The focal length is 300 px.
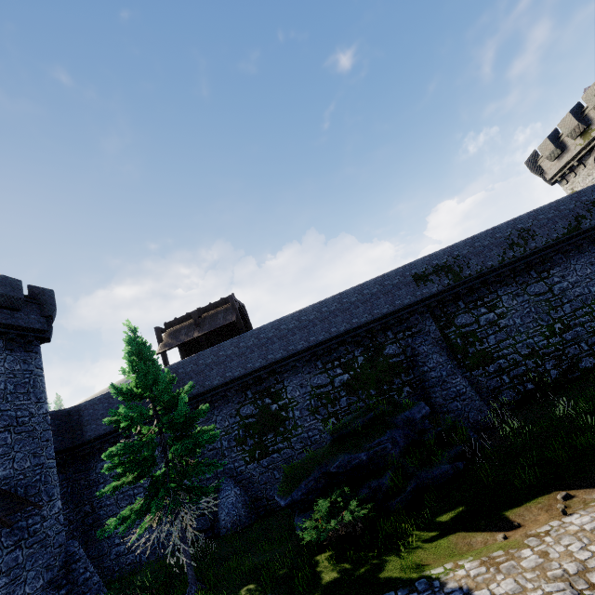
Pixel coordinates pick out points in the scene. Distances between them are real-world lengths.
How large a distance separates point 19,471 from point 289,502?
12798 millimetres

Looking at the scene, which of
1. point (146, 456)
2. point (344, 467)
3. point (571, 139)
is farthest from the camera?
point (571, 139)

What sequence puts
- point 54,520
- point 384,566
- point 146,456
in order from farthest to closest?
point 54,520
point 146,456
point 384,566

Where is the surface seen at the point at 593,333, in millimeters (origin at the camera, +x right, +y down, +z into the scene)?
(17745, 2145, 17828)

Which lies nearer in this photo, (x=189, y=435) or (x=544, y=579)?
(x=544, y=579)

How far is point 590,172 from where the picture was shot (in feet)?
79.8

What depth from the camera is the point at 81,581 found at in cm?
1419

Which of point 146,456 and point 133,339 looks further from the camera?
point 133,339

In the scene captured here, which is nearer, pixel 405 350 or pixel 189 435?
pixel 189 435

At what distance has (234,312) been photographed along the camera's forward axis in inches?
844

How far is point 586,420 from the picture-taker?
452 inches

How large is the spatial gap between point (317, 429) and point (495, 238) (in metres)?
16.9

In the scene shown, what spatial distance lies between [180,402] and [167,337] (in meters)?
11.6

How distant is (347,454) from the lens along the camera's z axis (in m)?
12.7

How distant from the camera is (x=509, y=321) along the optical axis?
61.1 feet

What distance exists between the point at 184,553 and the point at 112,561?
11898 mm

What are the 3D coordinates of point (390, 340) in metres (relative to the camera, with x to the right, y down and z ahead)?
(6.00, 2.80, 19.28)

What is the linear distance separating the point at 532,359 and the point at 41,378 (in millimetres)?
28677

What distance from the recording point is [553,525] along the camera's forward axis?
721cm

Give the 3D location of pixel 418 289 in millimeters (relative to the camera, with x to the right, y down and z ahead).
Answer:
(7908, -515, 19391)

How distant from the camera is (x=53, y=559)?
13836 mm

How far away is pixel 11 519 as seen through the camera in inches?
510

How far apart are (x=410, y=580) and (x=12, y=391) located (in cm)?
1906
